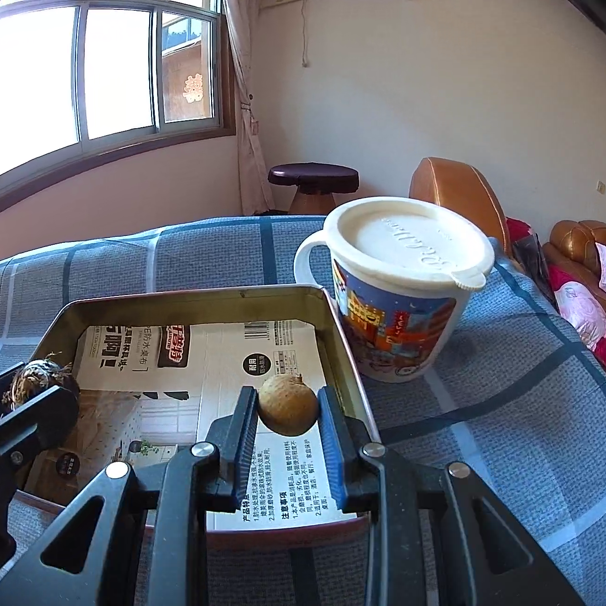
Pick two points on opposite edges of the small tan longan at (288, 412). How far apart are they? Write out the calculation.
True size ≈ 2.6 cm
Edge pixels: (286, 373), (290, 436)
Apparent size = √((290 − 286)² + (436 − 373)²) = 63 px
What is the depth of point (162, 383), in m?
0.181
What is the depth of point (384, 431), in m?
0.155
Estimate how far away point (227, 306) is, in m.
0.199
